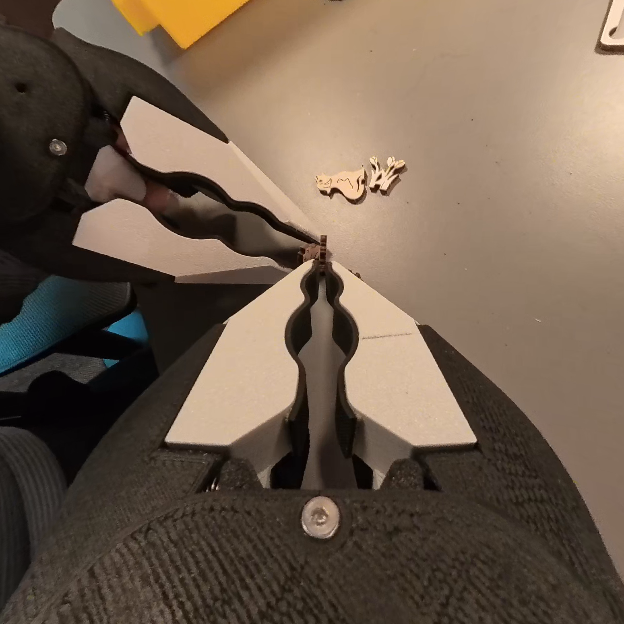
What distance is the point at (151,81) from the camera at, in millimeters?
130mm
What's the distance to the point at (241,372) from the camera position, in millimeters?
82mm
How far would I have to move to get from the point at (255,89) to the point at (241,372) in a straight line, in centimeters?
22.2cm
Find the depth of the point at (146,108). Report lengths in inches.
5.2in
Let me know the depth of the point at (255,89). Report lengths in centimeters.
22.0cm
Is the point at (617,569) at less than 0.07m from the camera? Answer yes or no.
no
